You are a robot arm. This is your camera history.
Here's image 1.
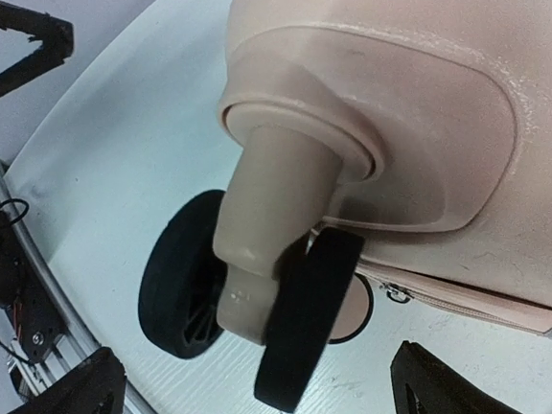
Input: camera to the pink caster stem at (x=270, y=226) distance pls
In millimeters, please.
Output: That's 70 millimetres.
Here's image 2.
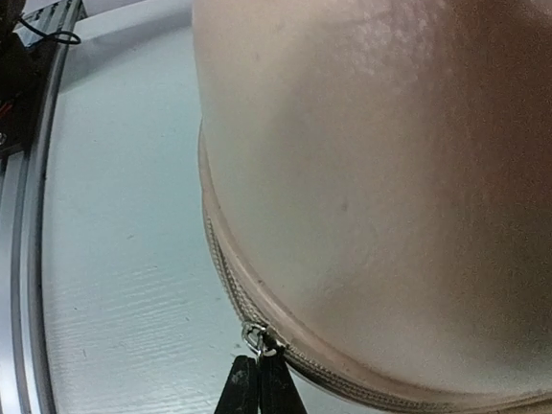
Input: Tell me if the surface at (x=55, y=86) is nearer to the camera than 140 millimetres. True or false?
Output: False.
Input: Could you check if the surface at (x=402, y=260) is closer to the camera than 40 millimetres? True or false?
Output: False.
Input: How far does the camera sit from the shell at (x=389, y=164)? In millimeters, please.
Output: Roughly 51 millimetres from the viewpoint.
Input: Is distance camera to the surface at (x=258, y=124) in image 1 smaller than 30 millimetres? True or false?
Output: False.
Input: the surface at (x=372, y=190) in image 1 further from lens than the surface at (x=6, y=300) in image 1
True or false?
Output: False.
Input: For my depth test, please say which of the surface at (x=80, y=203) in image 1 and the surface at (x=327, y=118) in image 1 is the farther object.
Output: The surface at (x=80, y=203) in image 1 is further away.
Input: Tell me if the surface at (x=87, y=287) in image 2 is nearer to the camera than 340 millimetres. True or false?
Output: True.
